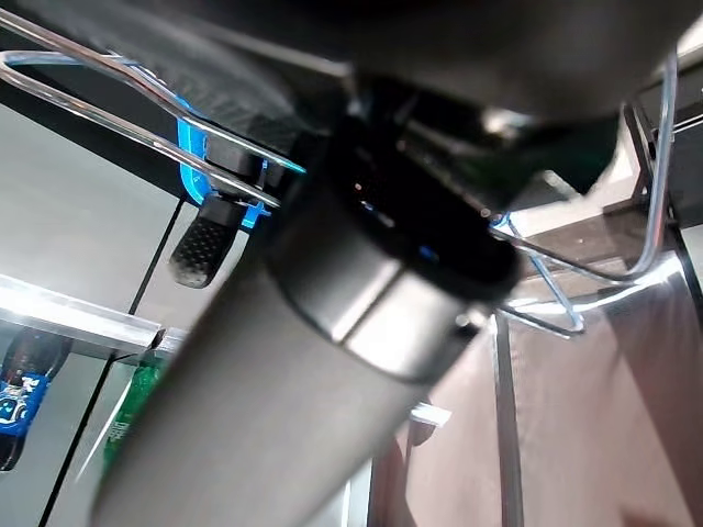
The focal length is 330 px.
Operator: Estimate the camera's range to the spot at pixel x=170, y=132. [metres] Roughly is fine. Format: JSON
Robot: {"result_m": 0.64}
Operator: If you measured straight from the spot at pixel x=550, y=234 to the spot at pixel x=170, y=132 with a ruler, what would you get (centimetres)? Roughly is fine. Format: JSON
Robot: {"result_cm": 97}
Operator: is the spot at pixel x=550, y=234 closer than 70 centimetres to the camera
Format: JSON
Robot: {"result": false}
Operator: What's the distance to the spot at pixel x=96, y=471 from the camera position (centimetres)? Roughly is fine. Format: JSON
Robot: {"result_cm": 62}
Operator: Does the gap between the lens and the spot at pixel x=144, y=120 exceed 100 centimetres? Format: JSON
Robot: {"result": false}
